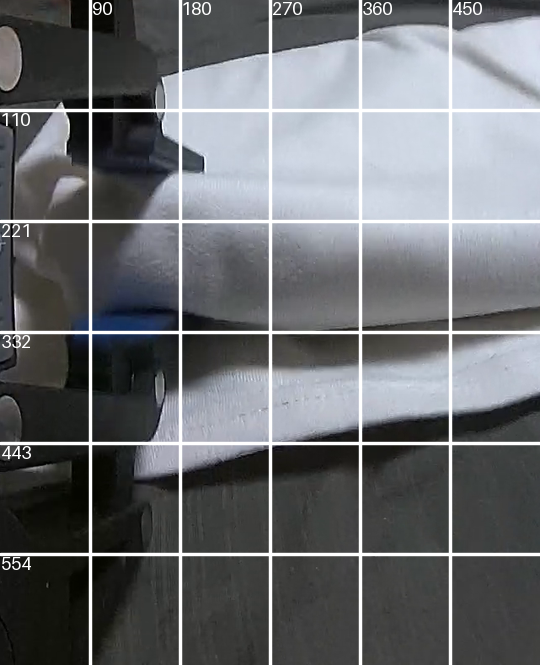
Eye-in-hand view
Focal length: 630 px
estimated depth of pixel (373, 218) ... 122 millimetres
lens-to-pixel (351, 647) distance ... 100 millimetres
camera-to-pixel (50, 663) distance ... 70 millimetres
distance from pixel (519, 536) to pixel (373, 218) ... 69 millimetres
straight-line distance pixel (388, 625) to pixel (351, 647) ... 8 millimetres
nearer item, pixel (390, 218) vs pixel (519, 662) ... Pixel (519, 662)
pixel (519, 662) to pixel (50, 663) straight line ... 74 millimetres
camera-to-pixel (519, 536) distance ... 110 millimetres
